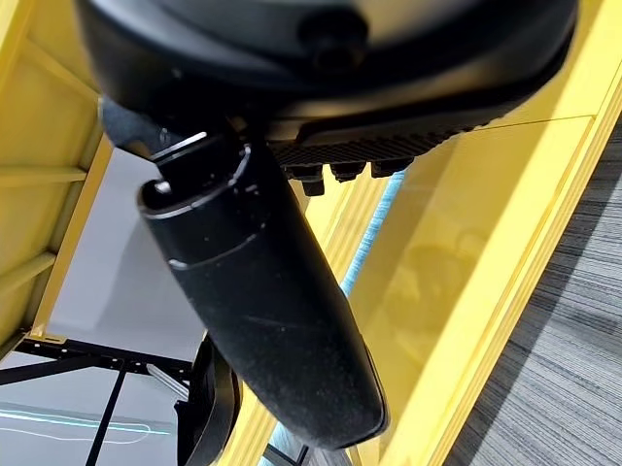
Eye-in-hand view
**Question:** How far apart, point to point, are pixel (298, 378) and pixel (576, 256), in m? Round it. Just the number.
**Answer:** 0.79

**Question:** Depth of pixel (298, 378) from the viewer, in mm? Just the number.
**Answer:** 74

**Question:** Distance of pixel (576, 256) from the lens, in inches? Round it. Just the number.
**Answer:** 24

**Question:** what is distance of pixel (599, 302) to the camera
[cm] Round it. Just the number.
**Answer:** 56

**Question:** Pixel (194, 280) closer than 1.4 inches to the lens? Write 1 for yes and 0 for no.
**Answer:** 0

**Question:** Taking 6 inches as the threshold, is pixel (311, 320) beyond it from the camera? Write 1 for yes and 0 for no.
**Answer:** 0

